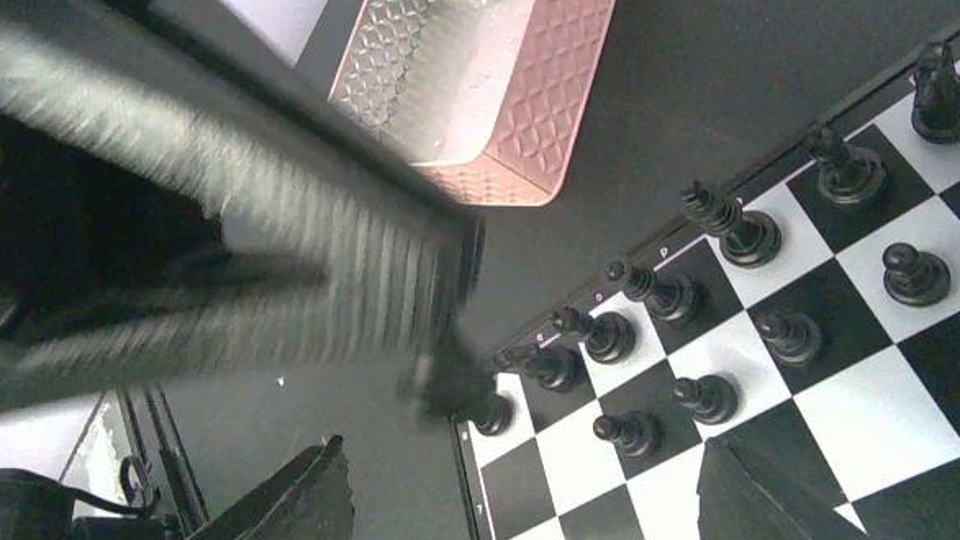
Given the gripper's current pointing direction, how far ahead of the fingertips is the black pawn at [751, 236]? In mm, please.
114 millimetres
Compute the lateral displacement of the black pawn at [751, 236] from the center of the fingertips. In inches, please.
2.8 inches to the right
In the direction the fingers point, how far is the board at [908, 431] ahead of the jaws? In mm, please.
59 millimetres
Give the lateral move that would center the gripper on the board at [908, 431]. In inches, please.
4.0 inches to the right
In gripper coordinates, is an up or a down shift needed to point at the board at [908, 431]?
down
